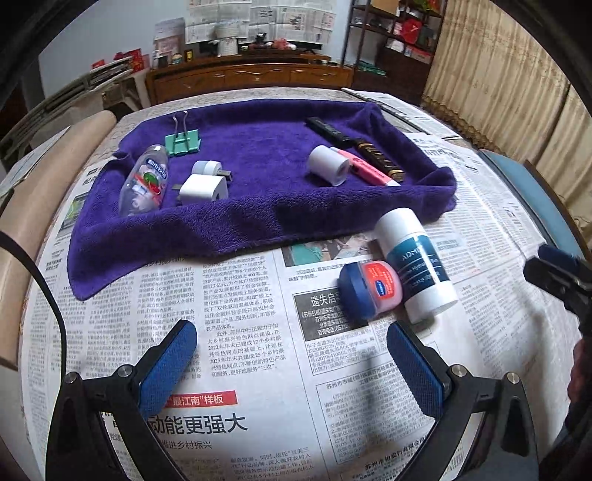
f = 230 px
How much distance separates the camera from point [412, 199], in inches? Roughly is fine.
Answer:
roughly 6 inches
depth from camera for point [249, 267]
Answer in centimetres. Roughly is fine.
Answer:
roughly 15 centimetres
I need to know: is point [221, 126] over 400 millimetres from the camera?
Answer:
nope
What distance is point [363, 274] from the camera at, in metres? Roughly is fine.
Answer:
roughly 0.13 metres
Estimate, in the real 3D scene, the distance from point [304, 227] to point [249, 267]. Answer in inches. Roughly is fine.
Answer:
roughly 2 inches
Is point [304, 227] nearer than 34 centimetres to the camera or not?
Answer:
yep
